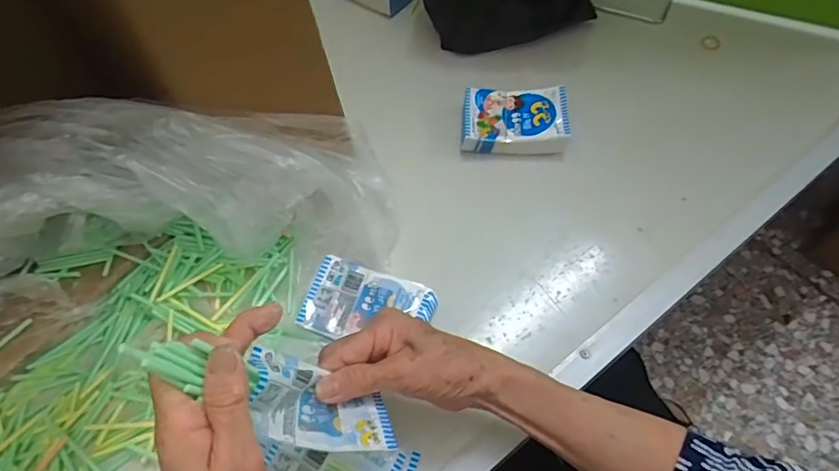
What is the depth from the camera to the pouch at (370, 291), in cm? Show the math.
Edge pixels: (312, 281), (431, 319)
Actual size across the line of sight ≈ 11.0 cm
Size in the image = √((431 - 312)² + (319 - 281)²) = 125 px
Focal length ≈ 520 px
Depth = focal length · actual size / size in the image = 520 · 11.0 / 125 = 45.8 cm
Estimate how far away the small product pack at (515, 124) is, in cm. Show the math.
Edge pixels: (461, 122), (569, 119)
Actual size across the line of sight ≈ 11.1 cm
Size in the image = √((569 - 461)² + (122 - 119)²) = 108 px
Depth = focal length · actual size / size in the image = 520 · 11.1 / 108 = 53.4 cm
